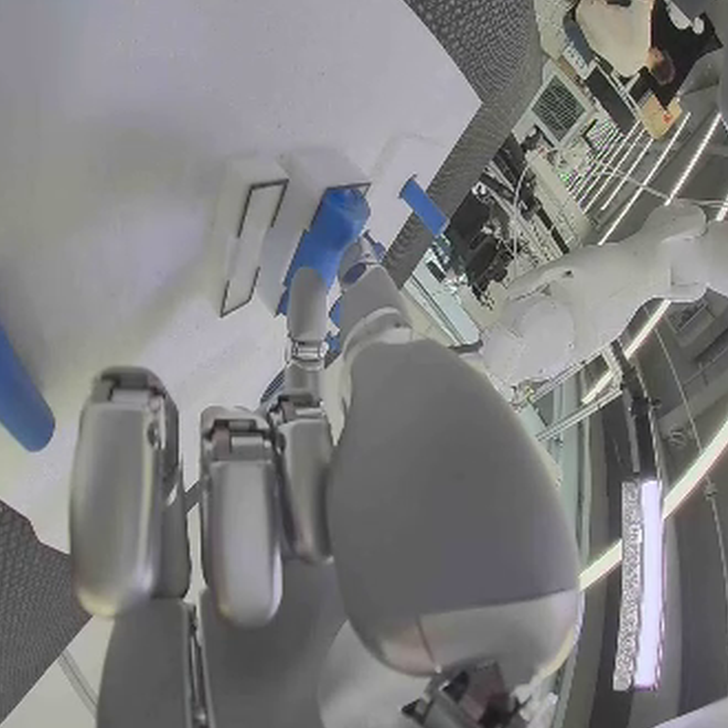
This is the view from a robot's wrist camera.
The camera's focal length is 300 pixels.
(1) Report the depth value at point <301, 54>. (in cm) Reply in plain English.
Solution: From where the picture was taken, point <301, 54> is about 7cm away.
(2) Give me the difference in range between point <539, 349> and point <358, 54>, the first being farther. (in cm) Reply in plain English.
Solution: The front-to-back separation from point <358, 54> back to point <539, 349> is 22cm.
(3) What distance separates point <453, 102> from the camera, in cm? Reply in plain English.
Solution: Point <453, 102> appears at a camera distance of 19cm.
